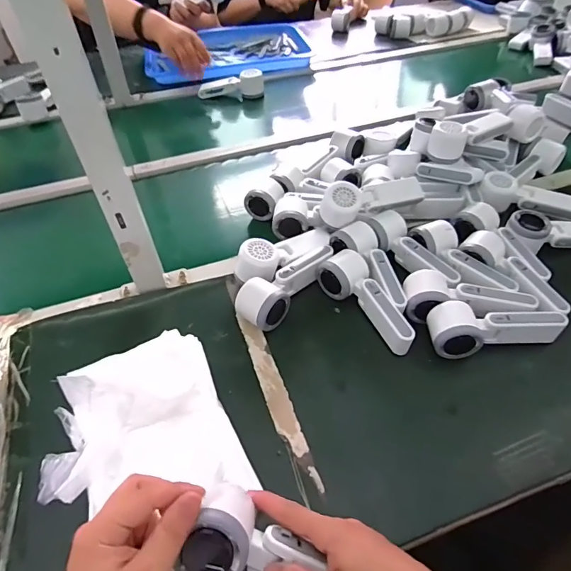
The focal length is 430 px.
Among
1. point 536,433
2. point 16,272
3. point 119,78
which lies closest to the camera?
point 536,433

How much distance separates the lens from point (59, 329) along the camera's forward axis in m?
0.58

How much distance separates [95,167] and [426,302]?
0.43 meters

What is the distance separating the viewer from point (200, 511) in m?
0.31

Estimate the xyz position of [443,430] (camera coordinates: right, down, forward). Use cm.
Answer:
(18.1, 16.7, 49.3)

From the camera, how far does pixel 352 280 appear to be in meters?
0.58

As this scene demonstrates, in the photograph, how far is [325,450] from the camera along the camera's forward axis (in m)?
0.48

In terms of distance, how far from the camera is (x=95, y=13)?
3.107ft

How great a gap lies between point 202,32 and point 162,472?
1355 millimetres

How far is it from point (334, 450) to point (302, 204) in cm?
39.4

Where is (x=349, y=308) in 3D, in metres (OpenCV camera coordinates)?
(0.091, 0.033, 0.607)

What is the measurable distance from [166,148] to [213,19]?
2.168 feet

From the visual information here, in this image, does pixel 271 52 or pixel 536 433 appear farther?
pixel 271 52

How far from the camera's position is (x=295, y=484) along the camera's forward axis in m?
0.45

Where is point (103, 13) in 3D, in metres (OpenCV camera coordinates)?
(-0.408, -0.609, 0.958)

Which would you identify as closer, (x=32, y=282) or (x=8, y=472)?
(x=8, y=472)

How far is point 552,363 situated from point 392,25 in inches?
46.27

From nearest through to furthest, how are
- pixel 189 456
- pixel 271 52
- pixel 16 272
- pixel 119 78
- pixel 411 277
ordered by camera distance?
pixel 189 456, pixel 411 277, pixel 119 78, pixel 271 52, pixel 16 272

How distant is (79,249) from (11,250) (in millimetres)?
256

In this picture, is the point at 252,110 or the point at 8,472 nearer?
the point at 8,472

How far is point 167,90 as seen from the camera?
111.2 cm

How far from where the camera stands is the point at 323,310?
1.984 ft

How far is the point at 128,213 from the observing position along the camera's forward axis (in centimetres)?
53.0
